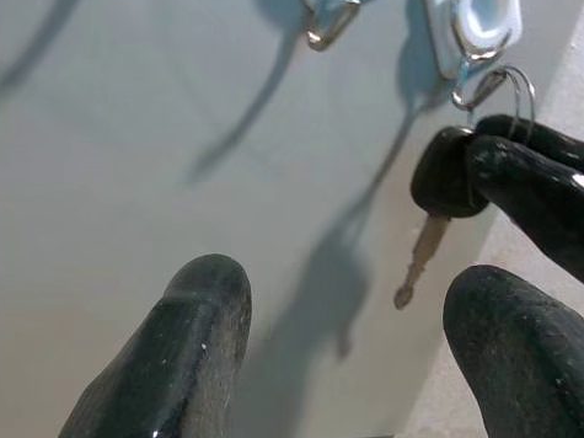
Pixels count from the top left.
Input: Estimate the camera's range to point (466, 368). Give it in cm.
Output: In camera coordinates, point (466, 368) has a depth of 9.3 centimetres.
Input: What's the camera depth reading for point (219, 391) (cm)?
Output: The camera is separated from point (219, 391) by 7.7 centimetres.
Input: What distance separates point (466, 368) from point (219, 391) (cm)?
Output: Between point (466, 368) and point (219, 391), the distance is 4.7 centimetres.
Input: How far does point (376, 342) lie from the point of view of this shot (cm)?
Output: Point (376, 342) appears at a camera distance of 21.6 centimetres.
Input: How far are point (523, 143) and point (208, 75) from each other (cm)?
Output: The distance of point (523, 143) from point (208, 75) is about 9.7 centimetres.
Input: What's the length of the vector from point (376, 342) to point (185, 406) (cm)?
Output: Point (376, 342) and point (185, 406) are 16.6 centimetres apart.
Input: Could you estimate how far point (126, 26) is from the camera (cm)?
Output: The range from the camera to point (126, 26) is 13.5 centimetres.
